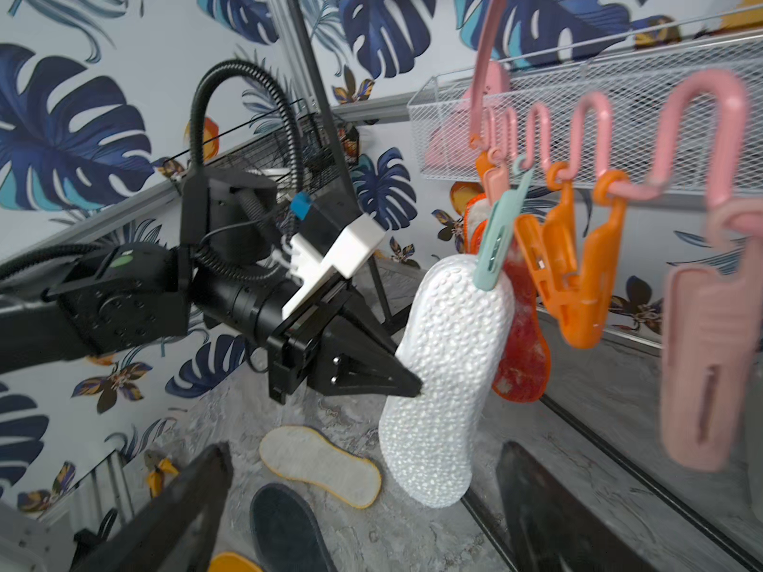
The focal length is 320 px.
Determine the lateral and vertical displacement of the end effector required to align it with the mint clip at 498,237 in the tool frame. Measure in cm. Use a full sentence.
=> The in-plane displacement from the gripper axis to the mint clip at 498,237 amounts to 7.6 cm right and 2.5 cm up.
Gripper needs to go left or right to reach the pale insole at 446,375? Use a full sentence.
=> Horizontally, the pale insole at 446,375 is offset from the gripper to the right.
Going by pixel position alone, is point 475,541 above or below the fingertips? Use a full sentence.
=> Point 475,541 appears below the fingertips in the camera image.
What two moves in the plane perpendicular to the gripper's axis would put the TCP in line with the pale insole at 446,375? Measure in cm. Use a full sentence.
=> Aligning the claw with the pale insole at 446,375 in gripper coordinates takes 5.9 cm right and 7.9 cm down.
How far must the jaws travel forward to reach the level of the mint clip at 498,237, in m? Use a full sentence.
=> Moving straight along its axis, the tool tip reaches the level of the mint clip at 498,237 after 0.116 m.
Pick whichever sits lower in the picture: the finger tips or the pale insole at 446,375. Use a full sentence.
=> The finger tips are lower in the picture.
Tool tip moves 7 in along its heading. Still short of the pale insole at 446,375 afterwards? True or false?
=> False
